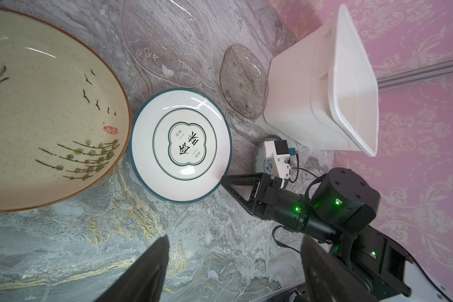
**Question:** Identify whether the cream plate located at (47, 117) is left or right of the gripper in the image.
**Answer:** Should be left.

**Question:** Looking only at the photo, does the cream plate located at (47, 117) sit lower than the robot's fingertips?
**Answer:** No.

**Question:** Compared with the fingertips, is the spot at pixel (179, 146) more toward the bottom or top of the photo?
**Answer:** The spot at pixel (179, 146) is closer to the top edge than the fingertips.

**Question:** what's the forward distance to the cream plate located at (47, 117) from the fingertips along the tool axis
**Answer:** That'd be 12.8 cm.

